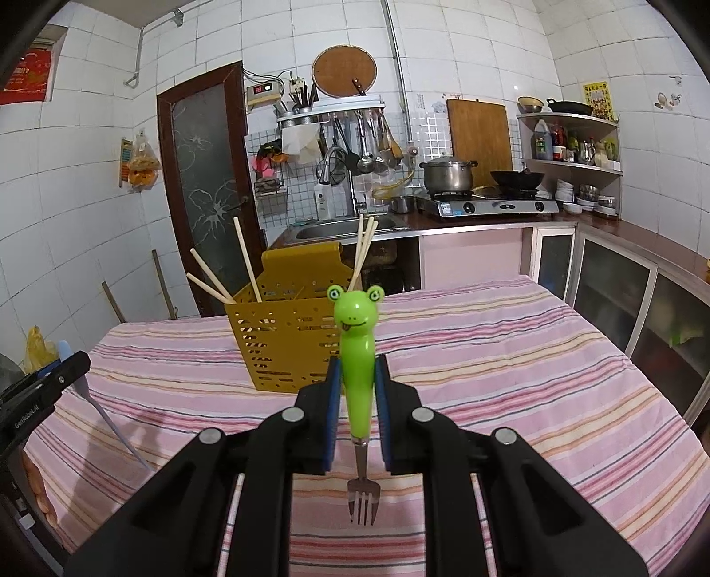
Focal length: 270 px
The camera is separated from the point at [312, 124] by 124.9 centimetres.
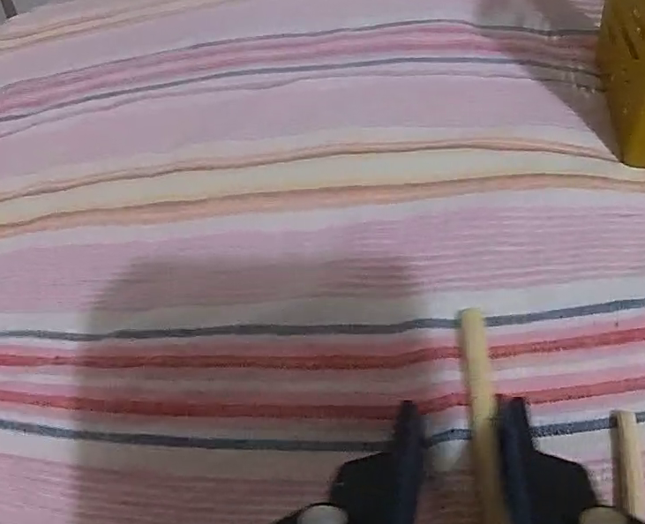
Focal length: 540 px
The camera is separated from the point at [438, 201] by 15.7 centimetres.
